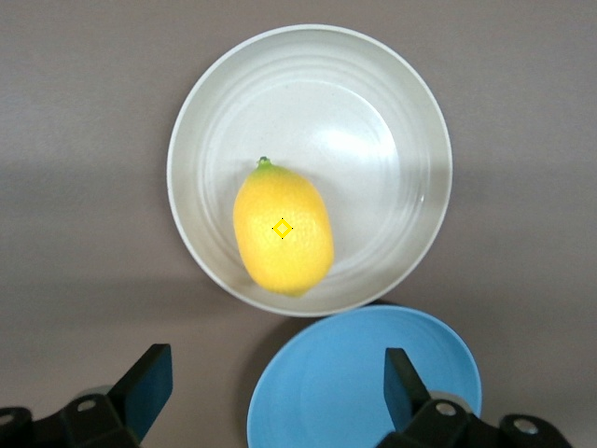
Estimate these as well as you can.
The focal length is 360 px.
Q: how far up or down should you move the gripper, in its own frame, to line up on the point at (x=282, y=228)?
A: up: 5.7cm
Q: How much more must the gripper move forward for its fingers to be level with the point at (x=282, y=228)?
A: 5.4cm
